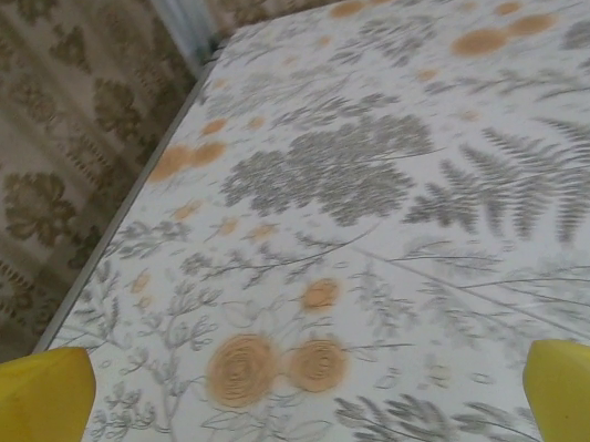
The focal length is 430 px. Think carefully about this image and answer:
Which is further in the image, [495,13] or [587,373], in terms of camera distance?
[495,13]

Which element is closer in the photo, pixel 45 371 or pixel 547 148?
pixel 45 371

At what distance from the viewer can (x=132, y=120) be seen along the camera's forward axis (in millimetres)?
477

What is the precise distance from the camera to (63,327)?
0.944 ft

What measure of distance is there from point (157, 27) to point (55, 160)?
9.21 inches

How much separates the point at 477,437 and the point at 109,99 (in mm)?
439

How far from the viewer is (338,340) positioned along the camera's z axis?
214 millimetres

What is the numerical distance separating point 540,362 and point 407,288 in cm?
13.1

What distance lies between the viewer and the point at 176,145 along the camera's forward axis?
1.302 ft

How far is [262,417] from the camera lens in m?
0.202

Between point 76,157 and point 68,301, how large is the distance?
0.476 feet

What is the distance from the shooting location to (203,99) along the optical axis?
442 millimetres

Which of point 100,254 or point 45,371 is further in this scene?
point 100,254

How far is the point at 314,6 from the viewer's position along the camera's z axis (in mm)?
528

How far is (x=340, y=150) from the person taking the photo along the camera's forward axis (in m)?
0.311

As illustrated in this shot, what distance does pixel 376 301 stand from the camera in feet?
0.725

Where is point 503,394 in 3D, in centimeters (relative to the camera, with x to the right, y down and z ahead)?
(8.4, 7.0, 17.3)

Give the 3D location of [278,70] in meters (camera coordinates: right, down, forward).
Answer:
(-0.017, -0.151, 0.428)

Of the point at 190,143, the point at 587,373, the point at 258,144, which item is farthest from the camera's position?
the point at 190,143

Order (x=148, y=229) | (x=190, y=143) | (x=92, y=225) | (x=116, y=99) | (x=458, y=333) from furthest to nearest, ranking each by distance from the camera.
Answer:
(x=116, y=99) → (x=92, y=225) → (x=190, y=143) → (x=148, y=229) → (x=458, y=333)

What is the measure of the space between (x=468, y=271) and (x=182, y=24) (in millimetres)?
493

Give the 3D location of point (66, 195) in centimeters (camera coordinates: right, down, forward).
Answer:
(-20.9, -2.3, 39.5)
